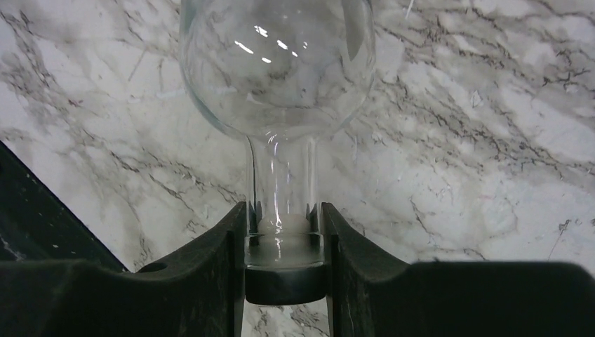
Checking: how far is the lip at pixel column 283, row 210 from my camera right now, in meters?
I'd estimate 0.129 meters.
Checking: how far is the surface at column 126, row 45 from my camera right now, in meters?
I'd estimate 0.246 meters.
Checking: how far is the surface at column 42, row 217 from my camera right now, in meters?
I'd estimate 0.267 meters.
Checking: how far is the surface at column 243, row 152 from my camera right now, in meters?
I'd estimate 0.232 meters.
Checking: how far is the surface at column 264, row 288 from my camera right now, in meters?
I'd estimate 0.107 meters.
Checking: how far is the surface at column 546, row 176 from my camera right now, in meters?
I'd estimate 0.195 meters.
